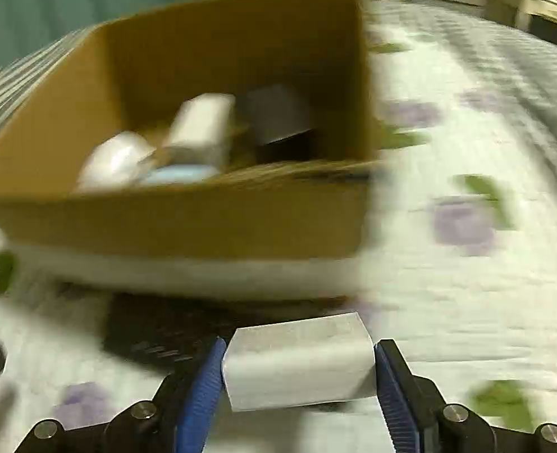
How far are point [432, 58] and point [106, 273] from each other? Measure in meters. Reply in plain English.

Straight line: 0.370 metres.

distance camera point [106, 273]
Measure in meters. Reply in plain English.

It's about 0.170 metres away.

What's the depth of point [58, 19] in this frame? Measure in meters. Reply in plain English.

Depth: 1.006 metres.

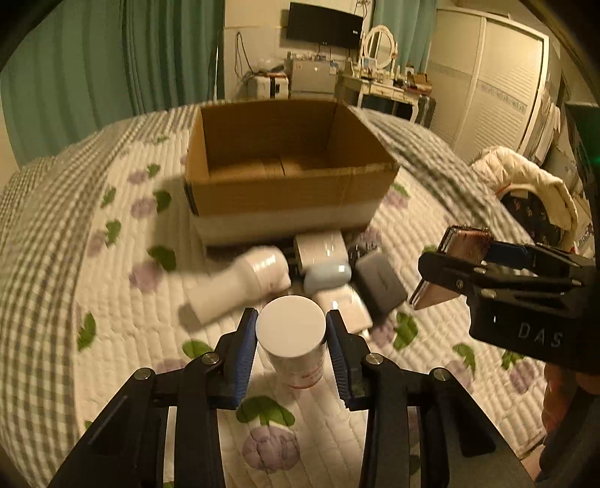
How far are point [186, 176] and point [238, 66] from each other? Measure in meters. Reply in plain English.

Straight line: 2.172 metres.

distance camera point [186, 176]
Measure in meters. Reply in plain English.

It's about 0.175 metres away.

What's the depth of point [98, 324] in this frame? Measure in meters. Reply in plain English.

Depth: 0.168 metres.

